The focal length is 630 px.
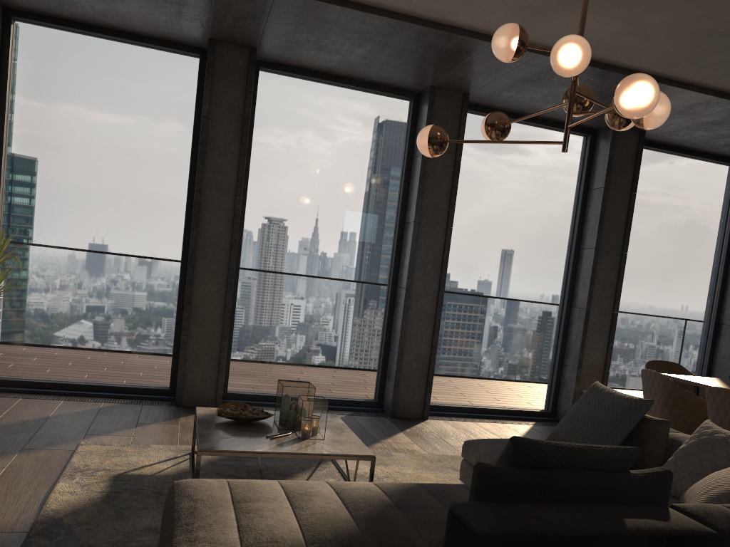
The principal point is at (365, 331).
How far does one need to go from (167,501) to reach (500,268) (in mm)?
4548

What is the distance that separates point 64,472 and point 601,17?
4196mm

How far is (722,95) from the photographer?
16.5ft

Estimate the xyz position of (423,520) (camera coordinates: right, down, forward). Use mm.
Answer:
(221, 712, 2367)

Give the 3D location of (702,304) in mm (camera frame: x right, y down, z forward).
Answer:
(3752, -297, 6997)

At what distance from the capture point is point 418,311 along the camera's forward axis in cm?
581

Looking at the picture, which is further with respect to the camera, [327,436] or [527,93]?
[527,93]

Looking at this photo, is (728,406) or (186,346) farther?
(186,346)

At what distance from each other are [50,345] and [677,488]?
473 cm

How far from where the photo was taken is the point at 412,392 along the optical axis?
589 centimetres

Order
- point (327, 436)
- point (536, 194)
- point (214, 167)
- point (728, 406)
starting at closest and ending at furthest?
point (327, 436) → point (728, 406) → point (214, 167) → point (536, 194)

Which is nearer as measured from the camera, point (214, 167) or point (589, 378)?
point (214, 167)

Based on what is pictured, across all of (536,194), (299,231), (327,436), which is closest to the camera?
(327,436)

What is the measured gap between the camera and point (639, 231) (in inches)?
262

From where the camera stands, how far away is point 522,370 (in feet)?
21.2

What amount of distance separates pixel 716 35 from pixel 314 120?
3135 millimetres

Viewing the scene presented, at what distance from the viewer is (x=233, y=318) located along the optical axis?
18.3 feet

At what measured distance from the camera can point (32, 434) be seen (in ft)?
13.4

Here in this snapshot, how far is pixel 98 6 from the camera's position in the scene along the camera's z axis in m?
4.63

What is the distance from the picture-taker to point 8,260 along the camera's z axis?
5.09m

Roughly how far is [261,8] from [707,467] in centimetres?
393

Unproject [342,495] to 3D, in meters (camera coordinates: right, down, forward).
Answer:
(-0.09, 0.67, 2.55)

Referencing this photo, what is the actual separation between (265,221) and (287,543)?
396 cm
